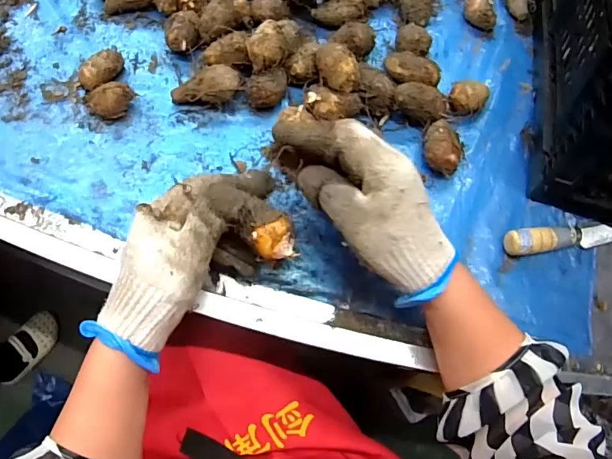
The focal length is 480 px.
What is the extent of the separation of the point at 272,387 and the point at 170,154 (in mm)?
259

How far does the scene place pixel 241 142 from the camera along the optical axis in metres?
0.447

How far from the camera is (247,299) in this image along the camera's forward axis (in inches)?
15.97

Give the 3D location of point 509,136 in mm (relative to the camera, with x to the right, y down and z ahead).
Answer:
(221, -92, 480)

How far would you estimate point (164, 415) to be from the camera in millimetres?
501

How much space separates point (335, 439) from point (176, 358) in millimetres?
201

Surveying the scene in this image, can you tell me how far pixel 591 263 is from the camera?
1.524 ft

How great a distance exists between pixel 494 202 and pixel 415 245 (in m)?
0.179

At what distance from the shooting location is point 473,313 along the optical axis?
0.340 meters

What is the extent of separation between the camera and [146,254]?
0.315 meters

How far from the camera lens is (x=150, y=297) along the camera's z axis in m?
0.312

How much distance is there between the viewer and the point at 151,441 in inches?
19.88

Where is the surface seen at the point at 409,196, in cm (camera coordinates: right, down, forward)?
(6.9, -2.1, 31.5)

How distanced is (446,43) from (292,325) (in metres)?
0.365

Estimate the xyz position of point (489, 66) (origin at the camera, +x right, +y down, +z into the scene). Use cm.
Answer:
(22.1, -18.2, 51.5)

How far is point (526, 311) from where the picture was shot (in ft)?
1.419
